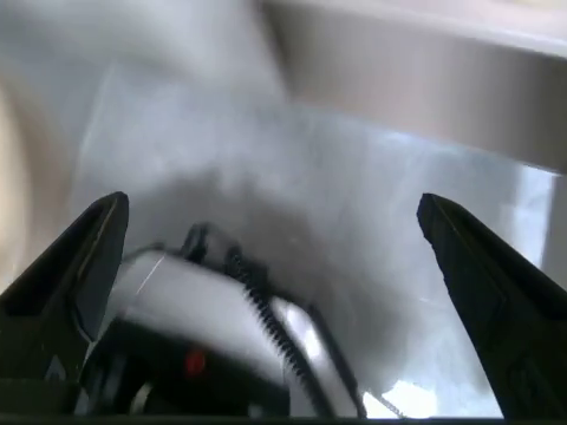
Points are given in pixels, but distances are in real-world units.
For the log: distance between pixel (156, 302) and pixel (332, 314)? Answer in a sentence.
The vector from pixel (156, 302) to pixel (332, 314) has a length of 33.3 centimetres.
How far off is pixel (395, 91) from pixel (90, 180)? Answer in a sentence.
Pixel (90, 180) and pixel (395, 91) sit about 62.5 centimetres from each other.
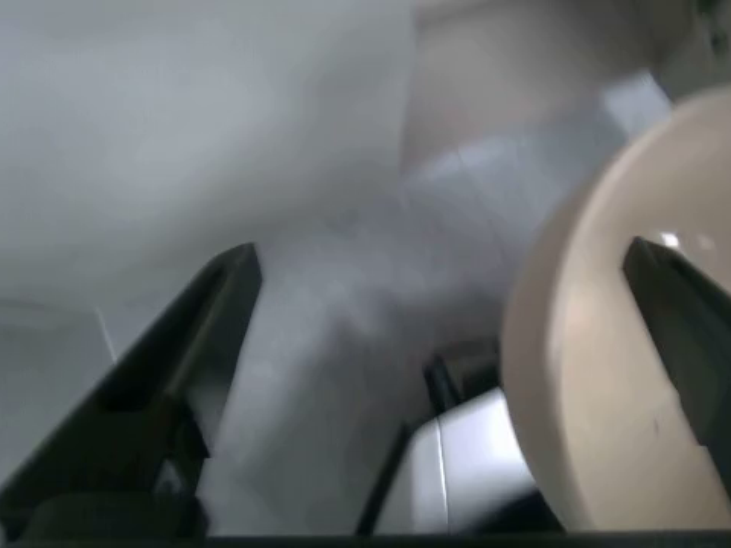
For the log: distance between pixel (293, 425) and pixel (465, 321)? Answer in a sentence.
The vector from pixel (293, 425) to pixel (465, 321) has a length of 27.7 centimetres.
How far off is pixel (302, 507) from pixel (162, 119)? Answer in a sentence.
Pixel (162, 119) and pixel (302, 507) sit about 54.2 centimetres from each other.
